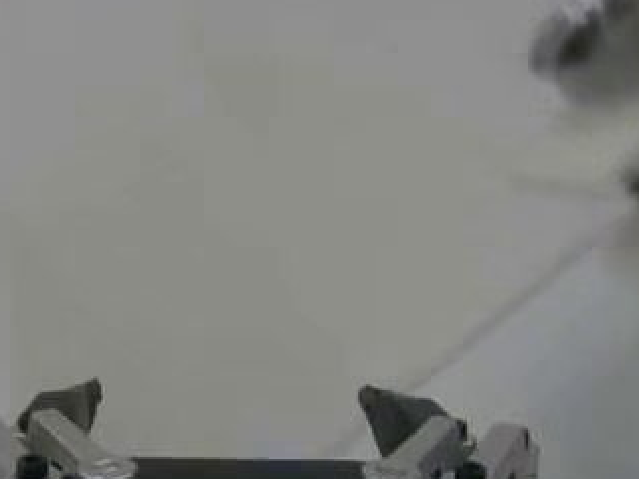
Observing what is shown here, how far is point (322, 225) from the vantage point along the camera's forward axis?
628mm

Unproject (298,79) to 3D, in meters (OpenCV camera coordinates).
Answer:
(-0.021, -0.145, 0.608)

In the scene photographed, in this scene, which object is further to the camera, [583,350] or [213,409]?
[213,409]

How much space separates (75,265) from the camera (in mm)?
611

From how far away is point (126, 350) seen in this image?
62.6 cm

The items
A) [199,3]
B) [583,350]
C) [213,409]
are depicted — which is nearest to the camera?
[583,350]

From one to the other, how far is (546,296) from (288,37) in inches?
12.35

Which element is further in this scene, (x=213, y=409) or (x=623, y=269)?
(x=213, y=409)

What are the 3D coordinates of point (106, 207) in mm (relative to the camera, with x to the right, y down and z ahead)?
(-202, -31, 607)

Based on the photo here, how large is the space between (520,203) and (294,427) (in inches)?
11.69

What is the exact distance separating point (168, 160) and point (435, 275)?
10.63 inches

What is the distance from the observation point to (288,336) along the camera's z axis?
63.9 cm

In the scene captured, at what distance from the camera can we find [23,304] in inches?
24.05

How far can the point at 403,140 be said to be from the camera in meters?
0.62

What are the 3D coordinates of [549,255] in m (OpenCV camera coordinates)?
(0.202, 0.014, 0.642)

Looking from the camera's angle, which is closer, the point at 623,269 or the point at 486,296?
the point at 623,269

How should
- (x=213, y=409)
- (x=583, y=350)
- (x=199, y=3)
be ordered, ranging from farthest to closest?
1. (x=213, y=409)
2. (x=199, y=3)
3. (x=583, y=350)

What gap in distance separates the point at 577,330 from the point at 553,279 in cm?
8.5

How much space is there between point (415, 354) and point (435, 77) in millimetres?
255

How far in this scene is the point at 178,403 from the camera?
63.8cm

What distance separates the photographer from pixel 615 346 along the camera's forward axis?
0.48 m

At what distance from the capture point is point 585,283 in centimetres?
56.3

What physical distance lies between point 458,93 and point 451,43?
0.04 metres
